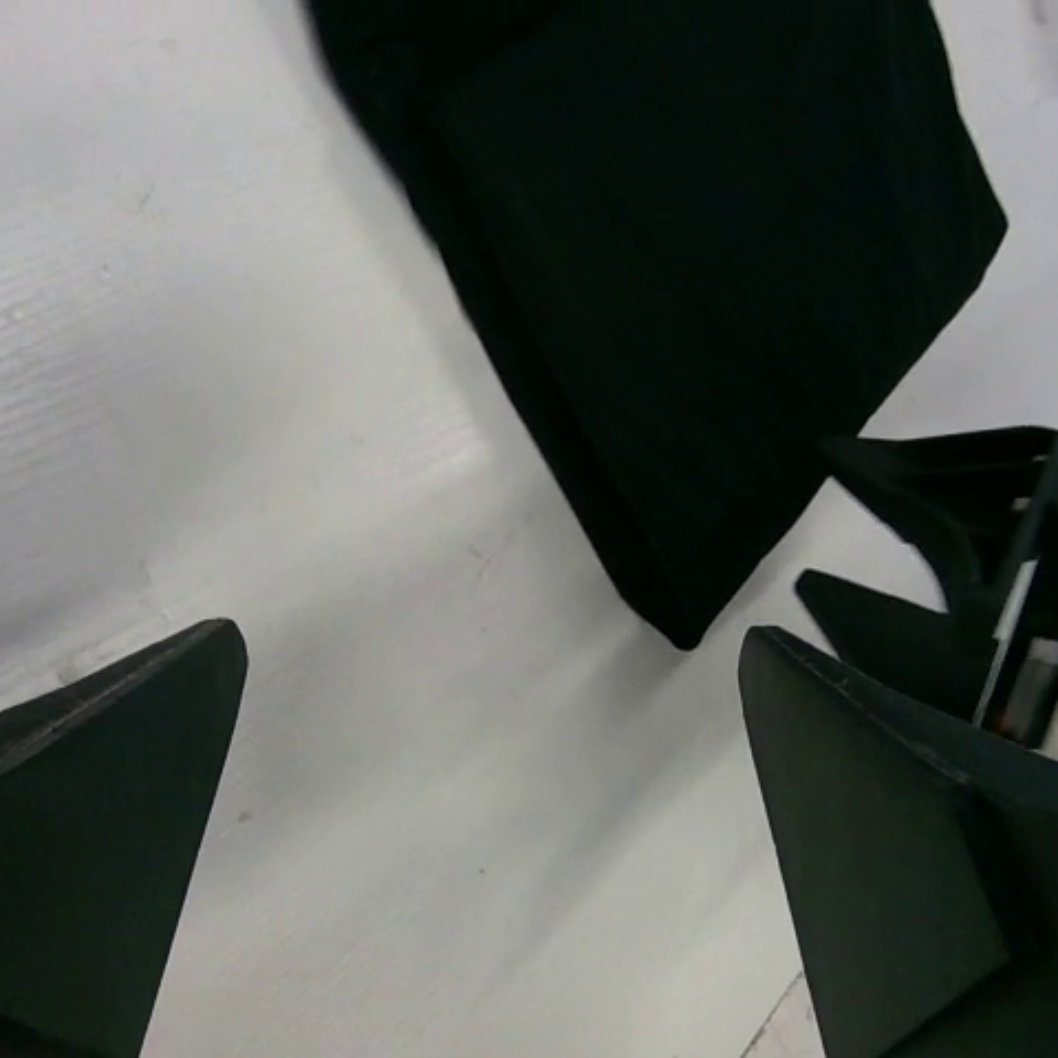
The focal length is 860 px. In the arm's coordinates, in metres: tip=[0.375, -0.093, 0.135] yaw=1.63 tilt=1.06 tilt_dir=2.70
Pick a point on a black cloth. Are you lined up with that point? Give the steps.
Black cloth: at (710, 214)
Where the gripper would land if lowered vertically: (236, 601)
Offset right in the image ≈ 0.163 m
Offset up in the image ≈ 0.136 m
Image right, in the arm's axes = (cos(yaw), sin(yaw)) = (cos(1.63), sin(1.63)) = (-0.059, 0.998)
Image up, in the arm's axes = (-sin(yaw), cos(yaw)) = (-0.998, -0.059)
Move = offset right * image right + offset up * image up = 0.163 * (-0.059, 0.998) + 0.136 * (-0.998, -0.059) = (-0.145, 0.155) m
New position = tip + move = (0.375, -0.093) + (-0.145, 0.155) = (0.230, 0.062) m
Distance to move = sqrt((-0.145)^2 + 0.155^2) = 0.212 m
Lined up (within 0.02 m)? 0.212 >= 0.02, so no
